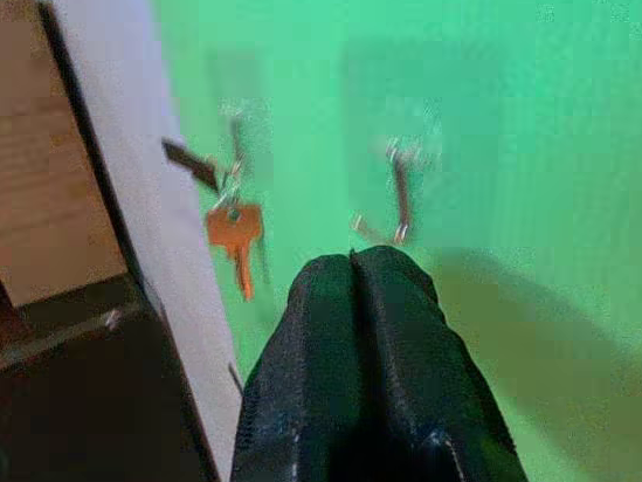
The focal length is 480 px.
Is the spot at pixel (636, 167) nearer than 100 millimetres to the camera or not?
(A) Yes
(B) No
A
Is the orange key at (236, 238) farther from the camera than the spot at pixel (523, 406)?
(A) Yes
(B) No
A
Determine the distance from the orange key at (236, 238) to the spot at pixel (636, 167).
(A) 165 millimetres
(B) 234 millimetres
A
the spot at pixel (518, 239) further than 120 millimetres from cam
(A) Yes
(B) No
B
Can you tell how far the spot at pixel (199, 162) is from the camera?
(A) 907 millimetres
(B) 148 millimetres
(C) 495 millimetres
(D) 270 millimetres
D
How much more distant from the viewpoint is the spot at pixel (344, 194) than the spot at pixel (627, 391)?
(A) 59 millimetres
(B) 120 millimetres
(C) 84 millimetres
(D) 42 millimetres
A
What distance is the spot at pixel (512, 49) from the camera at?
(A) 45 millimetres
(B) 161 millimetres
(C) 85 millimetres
C
